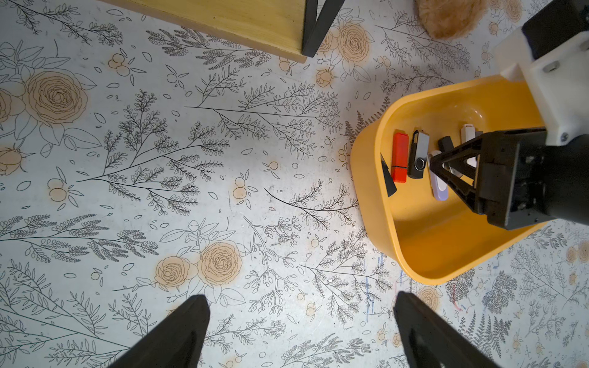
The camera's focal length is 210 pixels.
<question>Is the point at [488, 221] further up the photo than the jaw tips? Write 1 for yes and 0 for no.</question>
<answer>1.</answer>
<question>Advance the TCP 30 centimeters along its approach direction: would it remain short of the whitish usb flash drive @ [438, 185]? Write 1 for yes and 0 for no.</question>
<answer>0</answer>
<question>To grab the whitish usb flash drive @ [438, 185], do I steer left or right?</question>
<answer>Going by the photo, right.</answer>
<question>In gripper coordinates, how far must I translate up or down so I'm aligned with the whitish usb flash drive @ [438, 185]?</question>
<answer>It's 1.2 inches down in the gripper's frame.</answer>
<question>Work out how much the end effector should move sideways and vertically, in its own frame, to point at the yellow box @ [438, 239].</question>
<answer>Move 6.7 inches right and 3.1 inches down.</answer>
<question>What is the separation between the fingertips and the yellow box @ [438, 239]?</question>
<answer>9.0 inches.</answer>
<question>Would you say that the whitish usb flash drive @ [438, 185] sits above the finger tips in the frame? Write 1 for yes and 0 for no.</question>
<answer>1.</answer>
